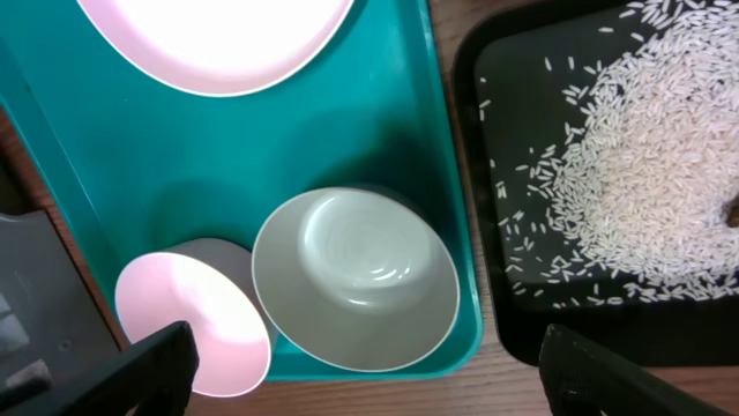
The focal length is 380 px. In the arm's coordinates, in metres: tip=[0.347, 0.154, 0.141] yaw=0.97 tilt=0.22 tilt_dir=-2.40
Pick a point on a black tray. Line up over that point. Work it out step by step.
Black tray: pixel (673, 333)
Spot straight below the gripper: (419, 178)
Error right in the image ≈ 0.157 m
Error up in the image ≈ -0.084 m
Image right, in the arm's axes = (cos(yaw), sin(yaw)) = (cos(0.97), sin(0.97)) = (0.565, 0.825)
Image up, in the arm's axes = (-sin(yaw), cos(yaw)) = (-0.825, 0.565)
Move = error right · image right + error up · image up = 0.157 · (0.565, 0.825) + (-0.084) · (-0.825, 0.565) = (0.158, 0.082) m
Target = tip + move = (0.347, 0.154) + (0.158, 0.082) = (0.505, 0.236) m
Distance to move = √(0.158² + 0.082²) = 0.178 m
Lined up before moving (within 0.02 m)? 0.178 ≥ 0.02, so no
